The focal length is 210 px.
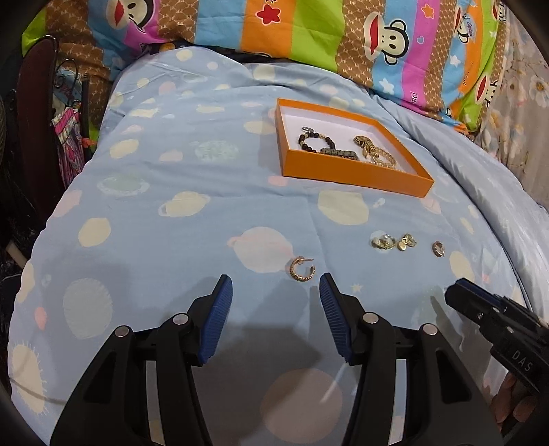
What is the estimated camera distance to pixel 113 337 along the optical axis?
2.22 inches

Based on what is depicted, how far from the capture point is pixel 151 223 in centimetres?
15.3

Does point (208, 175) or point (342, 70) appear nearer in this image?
point (208, 175)

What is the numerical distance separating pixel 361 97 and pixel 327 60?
15.3 centimetres

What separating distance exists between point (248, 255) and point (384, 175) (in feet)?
0.572

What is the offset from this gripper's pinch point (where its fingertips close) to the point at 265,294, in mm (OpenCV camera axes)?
(-5, 11, -1)

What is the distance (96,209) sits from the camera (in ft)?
0.496

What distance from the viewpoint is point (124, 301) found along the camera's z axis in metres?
0.107

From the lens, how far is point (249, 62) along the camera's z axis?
492 mm

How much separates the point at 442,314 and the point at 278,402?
152 mm

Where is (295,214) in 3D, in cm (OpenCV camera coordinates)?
(1.8, -0.7, 18.1)

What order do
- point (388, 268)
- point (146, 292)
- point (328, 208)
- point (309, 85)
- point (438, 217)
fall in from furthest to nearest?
point (309, 85) > point (438, 217) > point (328, 208) > point (388, 268) > point (146, 292)

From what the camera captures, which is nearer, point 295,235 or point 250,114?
point 295,235

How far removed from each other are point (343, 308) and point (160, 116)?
0.387 meters

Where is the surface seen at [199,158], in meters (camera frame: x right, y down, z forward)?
(-0.084, -0.073, 0.220)

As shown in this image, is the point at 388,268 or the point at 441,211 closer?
the point at 388,268

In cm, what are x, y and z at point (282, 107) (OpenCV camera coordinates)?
(1.4, -20.7, 33.9)

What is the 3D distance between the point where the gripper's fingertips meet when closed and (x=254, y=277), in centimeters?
1.4

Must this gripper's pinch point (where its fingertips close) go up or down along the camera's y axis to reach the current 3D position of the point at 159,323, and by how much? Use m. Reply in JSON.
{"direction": "down", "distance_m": 0.026}

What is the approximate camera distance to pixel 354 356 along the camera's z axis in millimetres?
62

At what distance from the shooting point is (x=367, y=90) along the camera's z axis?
1.817 ft

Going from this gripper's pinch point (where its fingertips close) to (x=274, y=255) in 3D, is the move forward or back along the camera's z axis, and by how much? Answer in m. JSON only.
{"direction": "forward", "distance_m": 0.020}

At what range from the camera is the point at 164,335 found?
0.065 m

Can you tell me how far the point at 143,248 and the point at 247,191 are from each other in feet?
0.342

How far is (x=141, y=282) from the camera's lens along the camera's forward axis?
0.119 m

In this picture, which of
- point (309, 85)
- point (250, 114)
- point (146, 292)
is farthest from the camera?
point (309, 85)

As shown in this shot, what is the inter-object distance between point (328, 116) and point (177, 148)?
0.900ft
